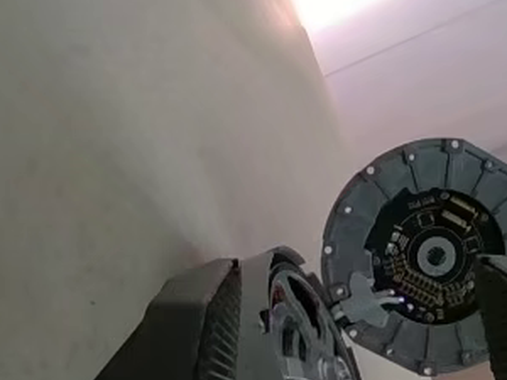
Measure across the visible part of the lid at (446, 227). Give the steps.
Actual size: about 7.9 cm
Edges: (363, 347), (495, 159)
Size in pixels = sqrt((495 - 363)^2 + (347 - 159)^2) = 230 px
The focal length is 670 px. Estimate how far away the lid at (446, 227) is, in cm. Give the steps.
Depth = focal length * actual size / size in pixels = 670 * 7.9 / 230 = 23.0 cm
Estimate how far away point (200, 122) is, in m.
0.307
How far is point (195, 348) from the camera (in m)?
0.074
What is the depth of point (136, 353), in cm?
7.4
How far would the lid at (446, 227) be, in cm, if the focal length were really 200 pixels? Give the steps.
Depth = focal length * actual size / size in pixels = 200 * 7.9 / 230 = 6.9 cm
